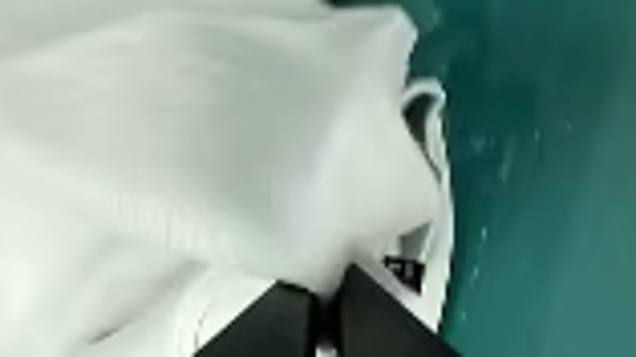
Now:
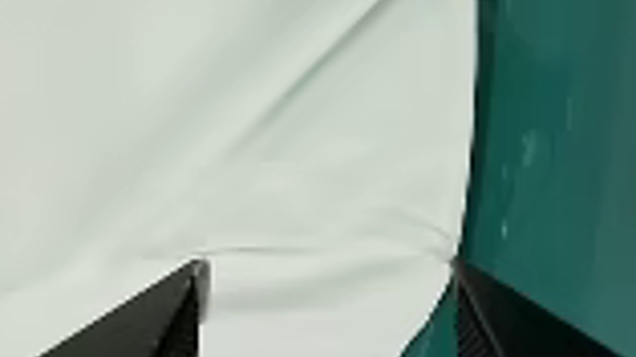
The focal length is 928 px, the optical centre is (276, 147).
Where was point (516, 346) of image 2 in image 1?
on the gripper
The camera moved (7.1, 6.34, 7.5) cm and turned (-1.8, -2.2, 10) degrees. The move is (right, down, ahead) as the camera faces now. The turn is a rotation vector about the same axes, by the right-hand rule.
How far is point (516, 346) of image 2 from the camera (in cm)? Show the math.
Same point in image 1: it moves with the camera, so can't triangulate
Depth ≈ 13.3 cm
